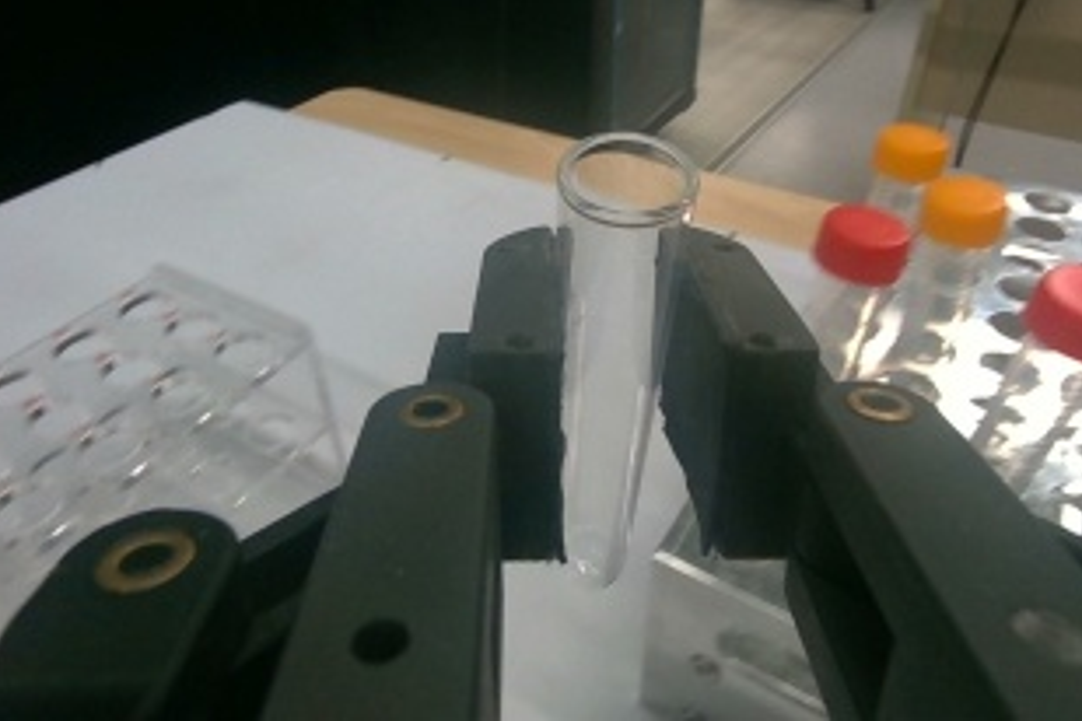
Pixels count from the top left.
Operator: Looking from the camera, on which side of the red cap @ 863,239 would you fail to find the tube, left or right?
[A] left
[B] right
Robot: B
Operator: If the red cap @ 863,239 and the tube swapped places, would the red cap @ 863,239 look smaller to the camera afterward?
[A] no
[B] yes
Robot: A
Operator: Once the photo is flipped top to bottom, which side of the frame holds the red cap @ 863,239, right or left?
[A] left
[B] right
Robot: B
